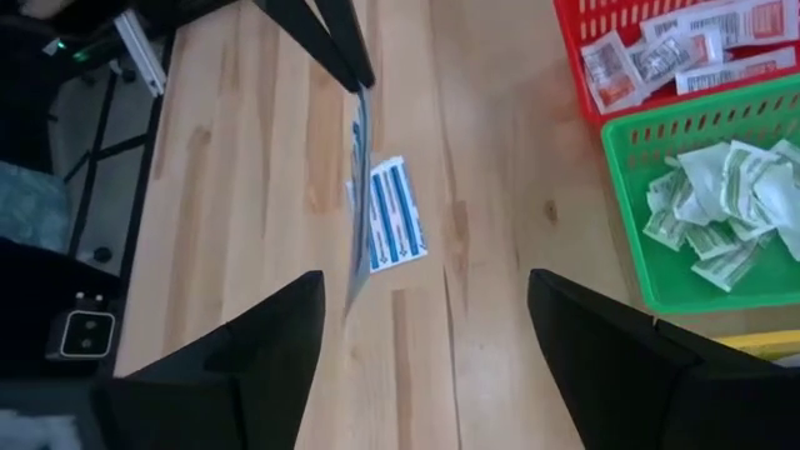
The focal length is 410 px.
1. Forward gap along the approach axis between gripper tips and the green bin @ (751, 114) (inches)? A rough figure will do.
Around 6 in to go.
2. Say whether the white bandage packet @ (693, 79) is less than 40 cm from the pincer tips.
yes
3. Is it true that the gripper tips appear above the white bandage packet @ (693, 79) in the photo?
No.
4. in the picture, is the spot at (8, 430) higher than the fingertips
No.
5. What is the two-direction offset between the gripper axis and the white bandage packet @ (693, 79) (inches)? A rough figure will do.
You'd move 7 in to the right and 2 in up.
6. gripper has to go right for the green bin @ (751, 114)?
yes
